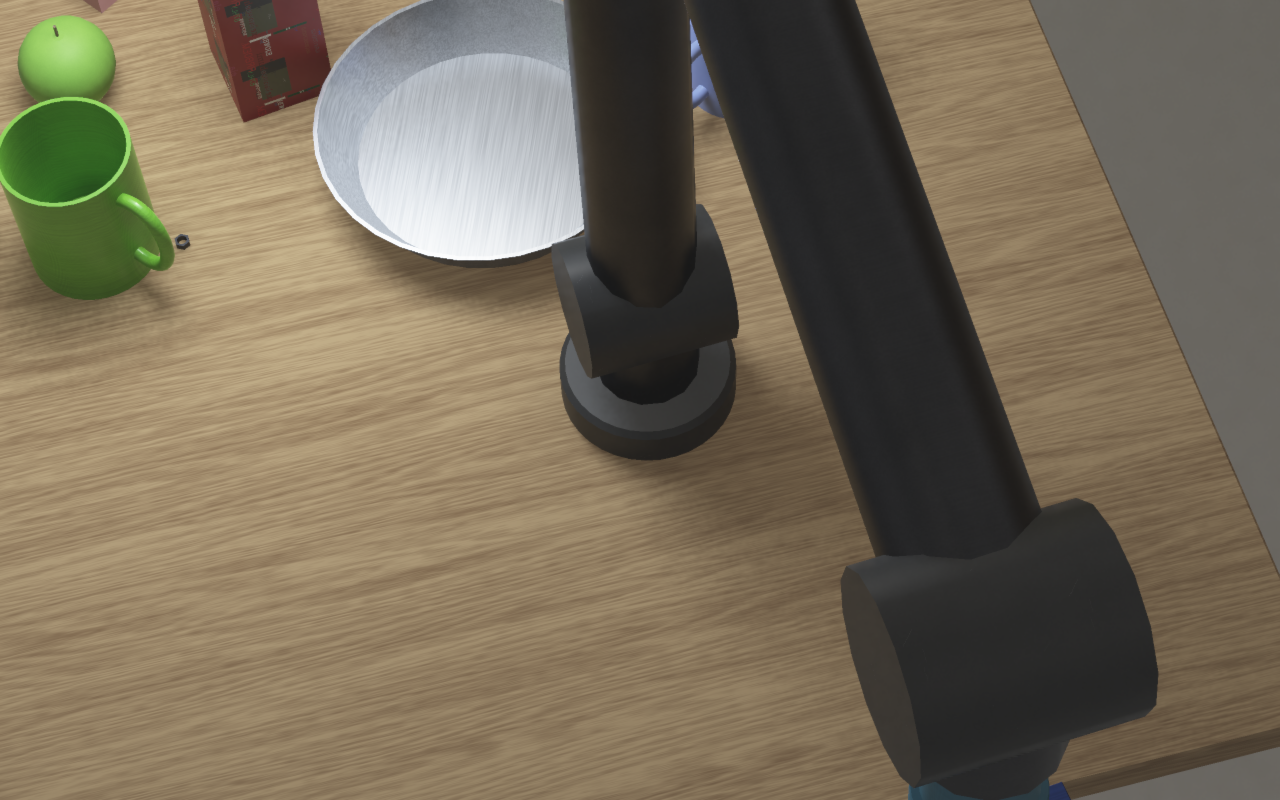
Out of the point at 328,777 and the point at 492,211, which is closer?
the point at 328,777

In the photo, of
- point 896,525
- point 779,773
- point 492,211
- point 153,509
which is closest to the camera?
point 896,525

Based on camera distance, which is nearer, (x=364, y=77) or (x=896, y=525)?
(x=896, y=525)

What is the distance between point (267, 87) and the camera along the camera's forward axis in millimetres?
1893

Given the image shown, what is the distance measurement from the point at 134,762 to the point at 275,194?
1.449 feet

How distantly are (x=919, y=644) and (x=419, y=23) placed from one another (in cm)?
102.8

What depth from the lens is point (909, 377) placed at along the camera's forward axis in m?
1.036

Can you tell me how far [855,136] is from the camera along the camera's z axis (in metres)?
1.066

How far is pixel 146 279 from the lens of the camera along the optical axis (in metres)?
1.845

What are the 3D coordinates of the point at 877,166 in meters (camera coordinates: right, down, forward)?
(0.096, -0.094, 1.064)

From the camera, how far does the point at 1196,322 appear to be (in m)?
2.907

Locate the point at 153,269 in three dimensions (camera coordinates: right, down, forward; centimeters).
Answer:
(-33.6, -9.0, 181.8)

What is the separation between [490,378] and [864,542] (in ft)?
0.922

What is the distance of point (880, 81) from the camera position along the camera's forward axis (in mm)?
1091

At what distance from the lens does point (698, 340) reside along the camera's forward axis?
5.481 ft

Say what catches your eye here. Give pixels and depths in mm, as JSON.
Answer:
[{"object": "pan", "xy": [456, 131], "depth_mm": 1900}]

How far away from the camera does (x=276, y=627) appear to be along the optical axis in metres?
1.700

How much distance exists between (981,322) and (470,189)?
374 millimetres
